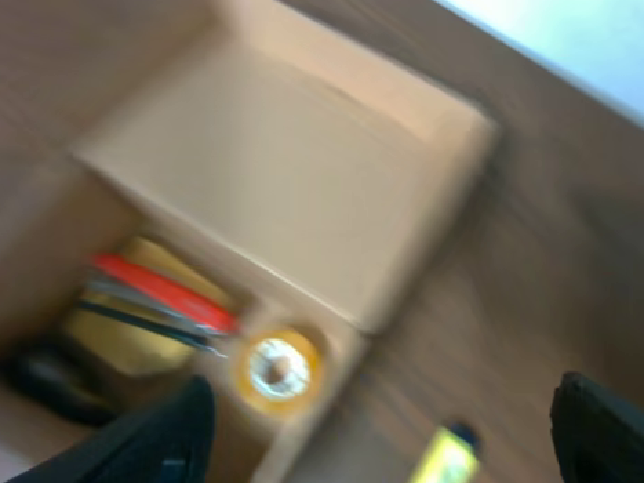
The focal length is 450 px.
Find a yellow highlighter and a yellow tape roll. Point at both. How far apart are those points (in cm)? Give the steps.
Yellow highlighter: pixel (447, 467), depth ~ 29.2 cm
Yellow tape roll: pixel (279, 365), depth ~ 30.6 cm
Offset across the image ~ 13.0 cm
Depth offset = 30.6 - 29.2 = 1.4 cm
Total distance = sqrt(offset across the image**2 + depth offset**2) = sqrt(13.0**2 + 1.4**2) = 13.1 cm
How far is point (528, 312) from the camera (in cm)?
34.1
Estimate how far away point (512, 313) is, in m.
0.341
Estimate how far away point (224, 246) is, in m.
0.240
